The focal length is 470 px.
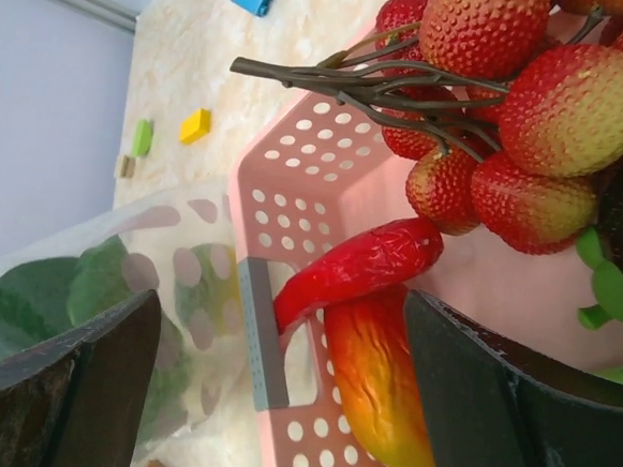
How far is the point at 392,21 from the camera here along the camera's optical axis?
17.6 centimetres

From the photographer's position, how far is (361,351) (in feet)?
0.722

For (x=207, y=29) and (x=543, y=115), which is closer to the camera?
(x=543, y=115)

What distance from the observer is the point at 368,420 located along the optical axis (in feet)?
0.696

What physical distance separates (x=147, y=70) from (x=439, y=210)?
0.642 metres

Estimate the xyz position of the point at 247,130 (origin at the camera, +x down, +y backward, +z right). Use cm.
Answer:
(-9.8, -43.9, -6.1)

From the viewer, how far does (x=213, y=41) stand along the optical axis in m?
0.530

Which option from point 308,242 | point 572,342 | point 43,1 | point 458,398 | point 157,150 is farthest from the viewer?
point 43,1

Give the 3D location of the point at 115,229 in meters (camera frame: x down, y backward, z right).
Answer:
(-0.002, -0.260, -0.112)

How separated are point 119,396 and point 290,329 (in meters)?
0.139

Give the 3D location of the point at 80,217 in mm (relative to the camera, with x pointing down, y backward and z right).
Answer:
(-25, -740, -376)

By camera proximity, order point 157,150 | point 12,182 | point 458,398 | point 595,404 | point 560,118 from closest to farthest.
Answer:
point 595,404
point 458,398
point 560,118
point 157,150
point 12,182

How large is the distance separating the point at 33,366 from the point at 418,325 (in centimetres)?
9.8

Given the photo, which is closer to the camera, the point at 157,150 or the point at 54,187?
the point at 157,150

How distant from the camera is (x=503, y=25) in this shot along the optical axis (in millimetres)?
137

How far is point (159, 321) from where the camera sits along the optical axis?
14.6 centimetres

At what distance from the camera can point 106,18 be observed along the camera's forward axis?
80.0 centimetres

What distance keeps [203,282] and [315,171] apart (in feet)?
0.323

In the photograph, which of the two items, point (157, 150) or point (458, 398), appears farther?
point (157, 150)

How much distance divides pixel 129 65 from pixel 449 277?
783 mm

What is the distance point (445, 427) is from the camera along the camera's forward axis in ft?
0.373

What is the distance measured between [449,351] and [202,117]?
44.3 centimetres

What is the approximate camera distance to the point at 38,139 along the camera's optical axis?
2.338ft
